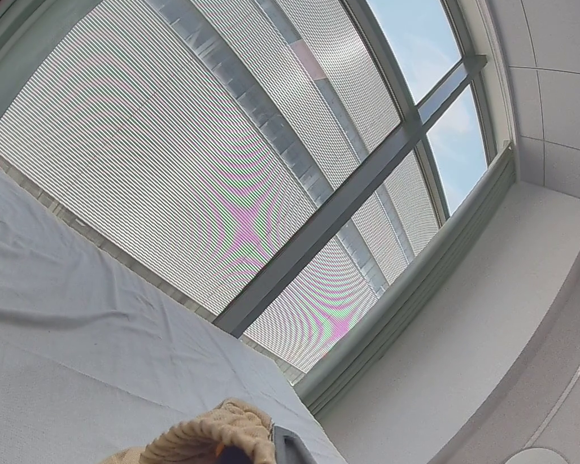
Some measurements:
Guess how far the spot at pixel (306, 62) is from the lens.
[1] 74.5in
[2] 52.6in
2
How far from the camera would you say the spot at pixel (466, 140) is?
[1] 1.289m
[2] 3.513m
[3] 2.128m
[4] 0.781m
3
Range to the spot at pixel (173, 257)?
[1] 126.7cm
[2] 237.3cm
1
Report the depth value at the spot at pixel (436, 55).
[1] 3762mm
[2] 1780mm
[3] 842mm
2
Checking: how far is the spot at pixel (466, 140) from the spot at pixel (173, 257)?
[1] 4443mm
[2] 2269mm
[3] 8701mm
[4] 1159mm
2
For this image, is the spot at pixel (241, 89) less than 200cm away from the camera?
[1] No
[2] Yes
2
